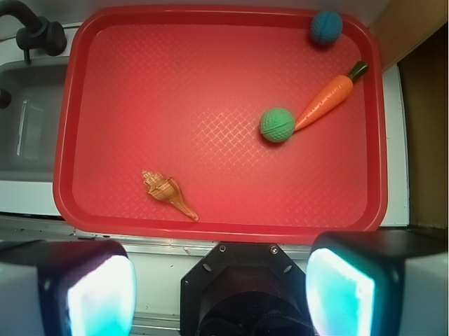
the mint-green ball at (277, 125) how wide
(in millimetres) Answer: roughly 41 millimetres
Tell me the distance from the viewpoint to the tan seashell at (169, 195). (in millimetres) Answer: roughly 281 millimetres
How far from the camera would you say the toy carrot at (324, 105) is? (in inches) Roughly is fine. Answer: roughly 11 inches
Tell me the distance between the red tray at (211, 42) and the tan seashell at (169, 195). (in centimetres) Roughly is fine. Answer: roughly 21 centimetres
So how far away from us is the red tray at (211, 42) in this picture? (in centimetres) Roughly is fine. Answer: roughly 31 centimetres
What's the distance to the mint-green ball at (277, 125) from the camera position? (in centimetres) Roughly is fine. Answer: roughly 27 centimetres
